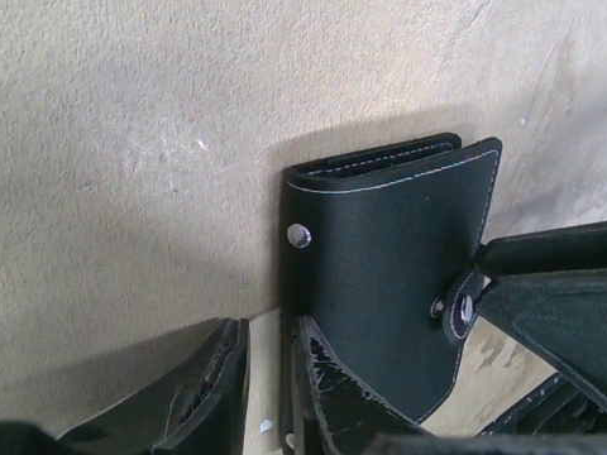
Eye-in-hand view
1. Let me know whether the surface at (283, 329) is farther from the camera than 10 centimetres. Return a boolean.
true
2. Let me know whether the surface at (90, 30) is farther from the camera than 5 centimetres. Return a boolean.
true
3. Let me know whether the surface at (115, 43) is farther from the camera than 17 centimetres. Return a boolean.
false
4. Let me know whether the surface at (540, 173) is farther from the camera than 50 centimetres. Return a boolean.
false
